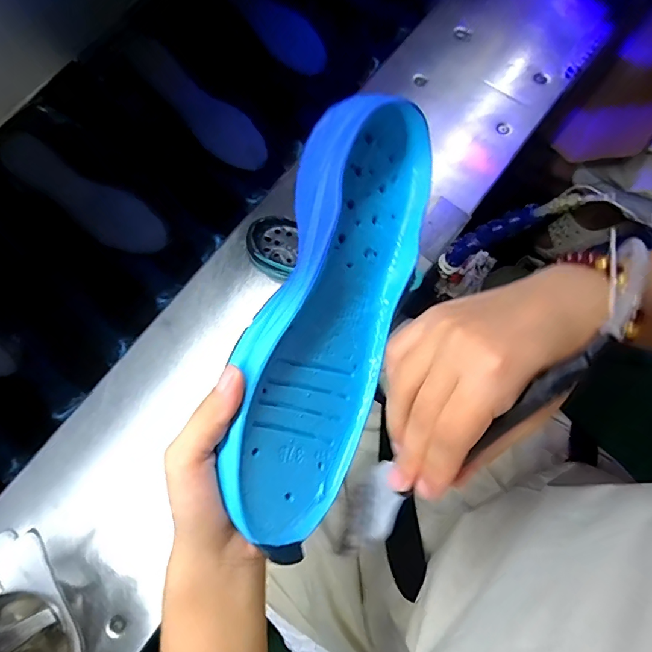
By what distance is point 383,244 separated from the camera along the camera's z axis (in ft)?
0.92

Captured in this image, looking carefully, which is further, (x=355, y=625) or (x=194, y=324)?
(x=194, y=324)

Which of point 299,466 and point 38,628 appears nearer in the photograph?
point 299,466

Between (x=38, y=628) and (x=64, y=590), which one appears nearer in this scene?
(x=38, y=628)

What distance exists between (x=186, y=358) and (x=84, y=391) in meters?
0.17

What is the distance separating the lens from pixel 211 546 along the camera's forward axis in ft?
0.73

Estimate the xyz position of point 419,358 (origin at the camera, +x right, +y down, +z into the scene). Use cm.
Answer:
(4.7, 1.6, 22.0)

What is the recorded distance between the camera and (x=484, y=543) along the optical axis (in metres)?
0.28

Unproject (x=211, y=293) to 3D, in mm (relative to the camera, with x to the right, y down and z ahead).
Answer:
(-147, -42, 565)

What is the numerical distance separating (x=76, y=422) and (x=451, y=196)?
22.15 inches

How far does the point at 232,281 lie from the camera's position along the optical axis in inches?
22.21

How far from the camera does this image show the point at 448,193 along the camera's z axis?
612mm

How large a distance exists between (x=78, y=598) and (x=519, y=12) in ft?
3.30

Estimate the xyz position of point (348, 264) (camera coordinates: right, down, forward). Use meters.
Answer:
(0.014, -0.037, 0.265)

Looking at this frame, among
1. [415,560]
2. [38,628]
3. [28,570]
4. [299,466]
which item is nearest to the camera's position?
[299,466]

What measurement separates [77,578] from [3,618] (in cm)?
6.9

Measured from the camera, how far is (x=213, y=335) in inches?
21.85

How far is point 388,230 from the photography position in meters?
0.28

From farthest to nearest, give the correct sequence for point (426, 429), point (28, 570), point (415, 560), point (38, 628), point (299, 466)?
point (28, 570) > point (38, 628) > point (415, 560) > point (299, 466) > point (426, 429)

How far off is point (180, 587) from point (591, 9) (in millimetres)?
914

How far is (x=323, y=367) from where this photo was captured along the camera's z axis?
266 mm

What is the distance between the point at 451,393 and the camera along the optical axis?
0.20 m

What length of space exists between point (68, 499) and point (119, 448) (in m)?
0.07
